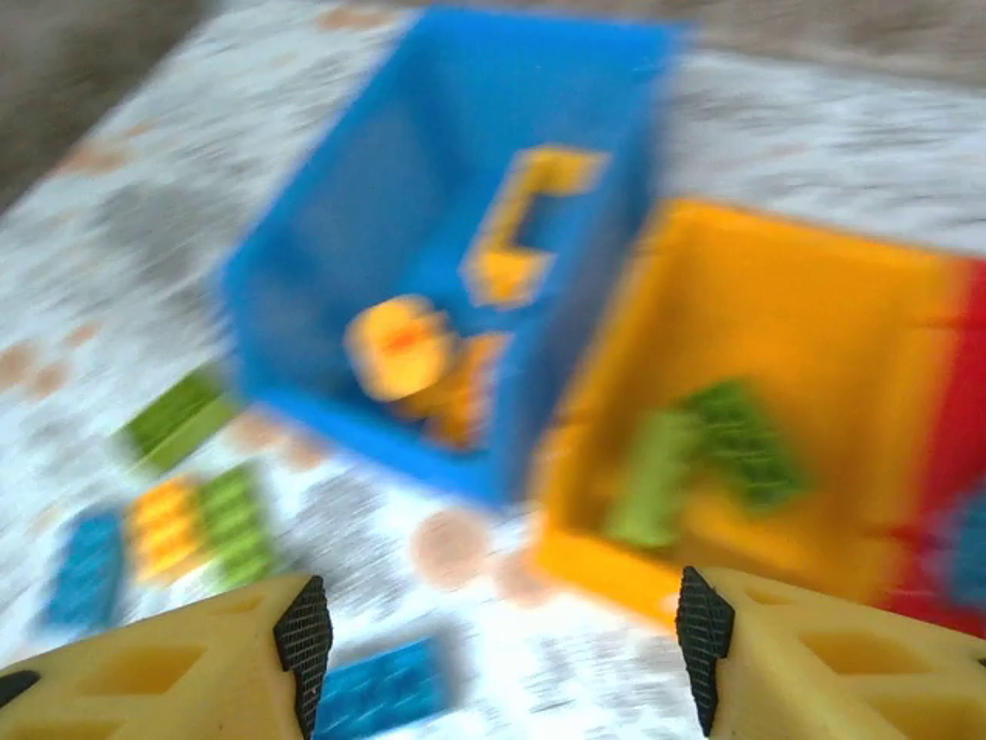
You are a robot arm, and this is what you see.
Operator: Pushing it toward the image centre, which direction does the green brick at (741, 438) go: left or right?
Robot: left
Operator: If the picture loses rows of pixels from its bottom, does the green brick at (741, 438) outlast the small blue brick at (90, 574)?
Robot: yes
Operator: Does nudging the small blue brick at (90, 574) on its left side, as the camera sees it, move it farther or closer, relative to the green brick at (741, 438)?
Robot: closer
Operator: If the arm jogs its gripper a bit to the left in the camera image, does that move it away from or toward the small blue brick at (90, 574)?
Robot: toward
